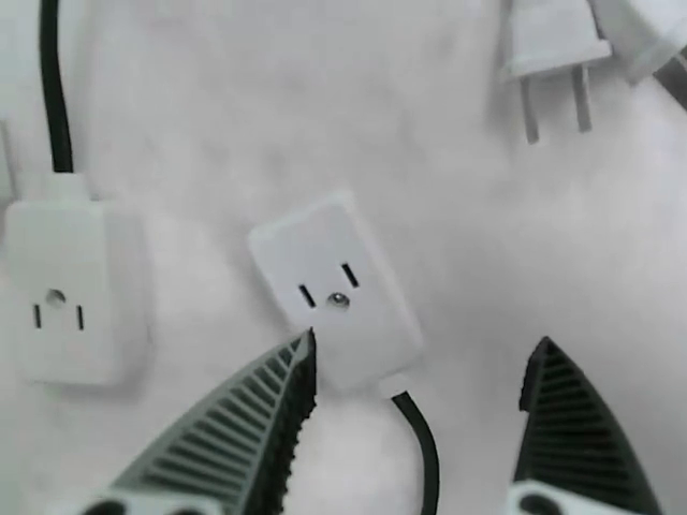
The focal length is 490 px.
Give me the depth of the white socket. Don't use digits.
Thirteen centimetres.
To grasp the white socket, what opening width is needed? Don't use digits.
Three centimetres.
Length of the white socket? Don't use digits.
Five centimetres.
